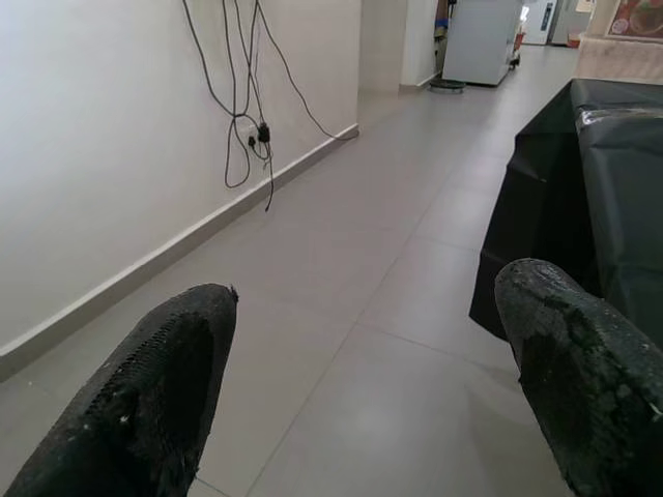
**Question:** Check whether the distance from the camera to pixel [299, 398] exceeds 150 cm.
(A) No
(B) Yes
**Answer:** (A)

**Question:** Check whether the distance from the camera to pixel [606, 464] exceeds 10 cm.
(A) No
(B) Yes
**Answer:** (A)

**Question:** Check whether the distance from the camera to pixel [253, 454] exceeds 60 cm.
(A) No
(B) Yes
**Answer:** (B)

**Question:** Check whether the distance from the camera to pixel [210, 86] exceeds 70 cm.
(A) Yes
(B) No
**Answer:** (A)

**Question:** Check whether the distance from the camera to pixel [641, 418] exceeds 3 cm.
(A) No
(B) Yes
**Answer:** (B)

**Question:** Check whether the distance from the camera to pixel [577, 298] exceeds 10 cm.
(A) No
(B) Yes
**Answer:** (A)

